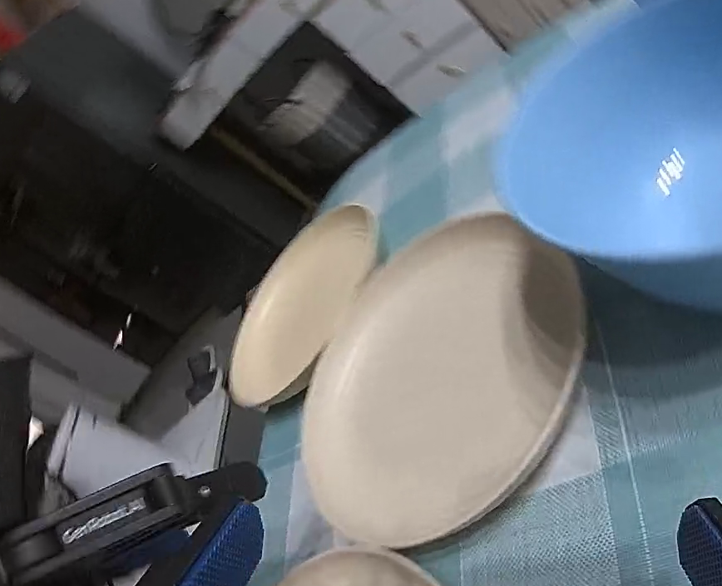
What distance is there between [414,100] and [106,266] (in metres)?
1.53

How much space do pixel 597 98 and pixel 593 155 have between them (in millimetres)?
29

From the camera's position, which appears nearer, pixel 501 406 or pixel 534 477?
pixel 534 477

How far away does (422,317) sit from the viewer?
0.33m

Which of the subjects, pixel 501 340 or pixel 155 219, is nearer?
pixel 501 340

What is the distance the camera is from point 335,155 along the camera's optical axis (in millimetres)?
1667

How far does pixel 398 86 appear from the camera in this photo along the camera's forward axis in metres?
1.48

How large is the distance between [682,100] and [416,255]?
0.20 m

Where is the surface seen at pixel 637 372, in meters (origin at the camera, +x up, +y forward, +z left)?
(-0.033, 0.197, -0.120)

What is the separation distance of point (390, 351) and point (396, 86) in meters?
1.32

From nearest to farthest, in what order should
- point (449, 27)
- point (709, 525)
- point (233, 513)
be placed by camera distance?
point (709, 525)
point (233, 513)
point (449, 27)

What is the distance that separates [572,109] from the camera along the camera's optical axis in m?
0.21

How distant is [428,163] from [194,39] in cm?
175.5

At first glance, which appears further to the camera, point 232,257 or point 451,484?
point 232,257

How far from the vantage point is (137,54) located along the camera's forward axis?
181.1cm

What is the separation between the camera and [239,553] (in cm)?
9.8

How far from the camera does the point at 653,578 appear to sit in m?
0.14

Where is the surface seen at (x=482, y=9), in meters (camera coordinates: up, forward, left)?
(0.807, 1.250, -0.294)

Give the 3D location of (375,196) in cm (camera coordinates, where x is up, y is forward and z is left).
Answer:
(9.7, 51.2, -1.3)

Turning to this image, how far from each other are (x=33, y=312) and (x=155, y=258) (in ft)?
3.38

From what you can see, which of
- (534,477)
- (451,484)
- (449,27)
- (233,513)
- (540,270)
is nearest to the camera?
(233,513)

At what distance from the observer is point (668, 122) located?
0.698 ft

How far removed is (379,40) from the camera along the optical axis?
1366 millimetres
